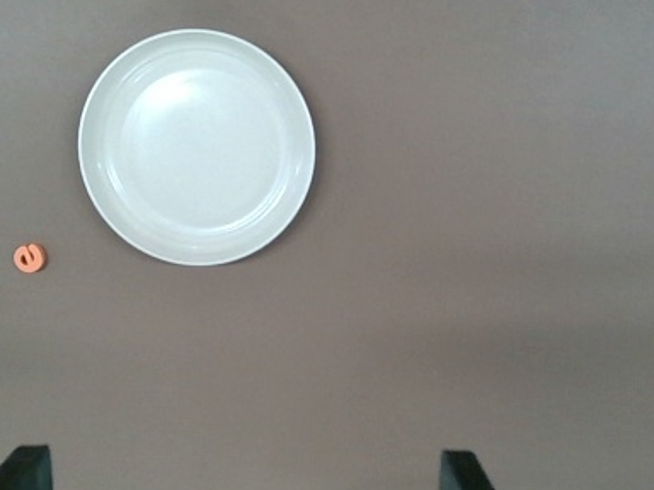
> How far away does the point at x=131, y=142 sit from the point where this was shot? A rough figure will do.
0.56 m
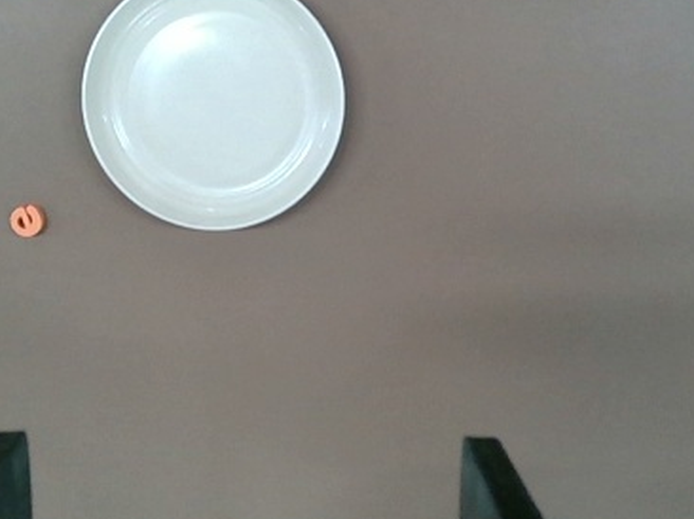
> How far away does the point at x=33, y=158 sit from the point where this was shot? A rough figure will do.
0.57 m
